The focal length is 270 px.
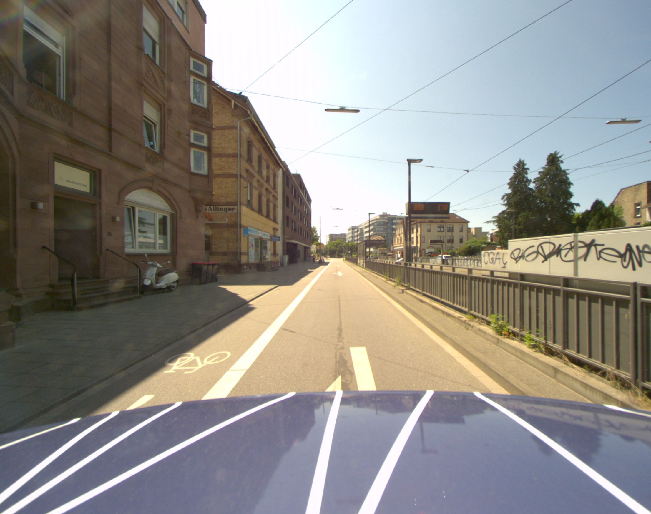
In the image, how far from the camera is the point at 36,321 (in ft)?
21.0

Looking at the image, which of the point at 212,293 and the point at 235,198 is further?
the point at 235,198

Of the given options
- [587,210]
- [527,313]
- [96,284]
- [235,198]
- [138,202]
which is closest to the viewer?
[527,313]

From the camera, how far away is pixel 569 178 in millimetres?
36822

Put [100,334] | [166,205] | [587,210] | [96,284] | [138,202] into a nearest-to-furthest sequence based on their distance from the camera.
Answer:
[100,334] → [96,284] → [138,202] → [166,205] → [587,210]

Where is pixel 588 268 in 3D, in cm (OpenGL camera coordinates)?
(267, -12, -256)

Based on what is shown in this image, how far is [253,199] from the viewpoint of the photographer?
23380 mm

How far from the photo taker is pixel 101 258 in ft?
28.0

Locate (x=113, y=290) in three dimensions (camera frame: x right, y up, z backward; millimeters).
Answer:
(-6361, -1000, -8461)

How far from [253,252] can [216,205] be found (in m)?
4.76

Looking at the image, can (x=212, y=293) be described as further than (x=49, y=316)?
Yes

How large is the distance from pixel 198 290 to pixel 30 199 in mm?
6387

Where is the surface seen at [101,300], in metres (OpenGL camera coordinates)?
(-6.09, -1.19, -7.69)

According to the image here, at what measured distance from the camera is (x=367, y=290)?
11.8 m

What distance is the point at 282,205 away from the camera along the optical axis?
120 feet

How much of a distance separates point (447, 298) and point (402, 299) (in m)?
2.91

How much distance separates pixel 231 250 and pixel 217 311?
13.4 metres

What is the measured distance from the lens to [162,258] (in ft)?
37.5

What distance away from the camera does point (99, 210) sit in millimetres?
8495

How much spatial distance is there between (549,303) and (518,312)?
0.64 metres

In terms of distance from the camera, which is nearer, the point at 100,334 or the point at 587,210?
the point at 100,334

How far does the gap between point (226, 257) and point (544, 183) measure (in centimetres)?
4545

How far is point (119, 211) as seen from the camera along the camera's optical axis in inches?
362
